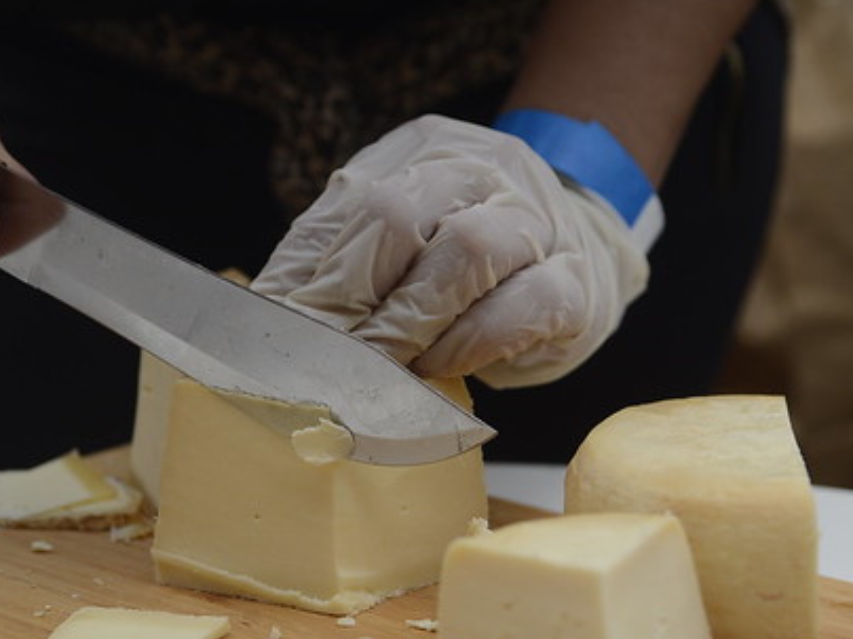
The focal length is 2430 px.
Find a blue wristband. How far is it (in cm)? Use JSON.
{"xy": [592, 165], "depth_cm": 84.4}
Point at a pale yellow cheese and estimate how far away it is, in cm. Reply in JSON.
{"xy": [298, 507], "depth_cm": 74.9}
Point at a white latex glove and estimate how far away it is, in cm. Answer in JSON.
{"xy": [459, 256], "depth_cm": 75.8}
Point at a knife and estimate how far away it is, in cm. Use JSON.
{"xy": [222, 327], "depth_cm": 74.8}
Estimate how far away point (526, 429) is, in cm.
99.8
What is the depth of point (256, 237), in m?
0.976
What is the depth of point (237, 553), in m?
0.764
